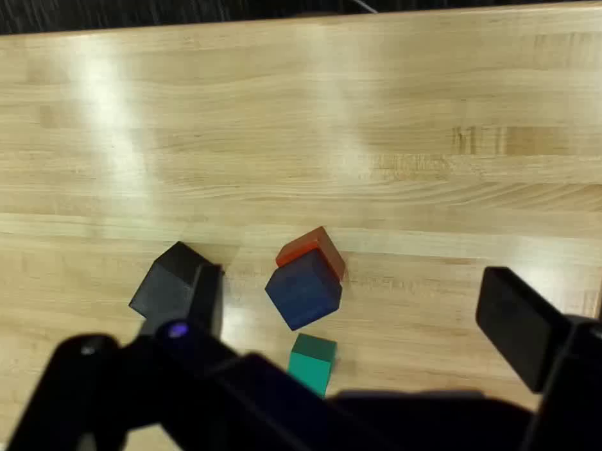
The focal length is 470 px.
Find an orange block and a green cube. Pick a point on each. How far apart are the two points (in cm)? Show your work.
Orange block: at (312, 241), depth: about 47.1 cm
Green cube: at (312, 351), depth: about 51.7 cm
Gap across the image: about 12.2 cm
Depth gap = 51.7 - 47.1 = 4.6 cm
Distance = sqrt(gap across the image^2 + depth gap^2) = sqrt(12.2^2 + 4.6^2) = 13.0 cm
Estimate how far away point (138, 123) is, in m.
0.524
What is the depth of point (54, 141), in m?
0.555
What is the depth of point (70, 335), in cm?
63.3
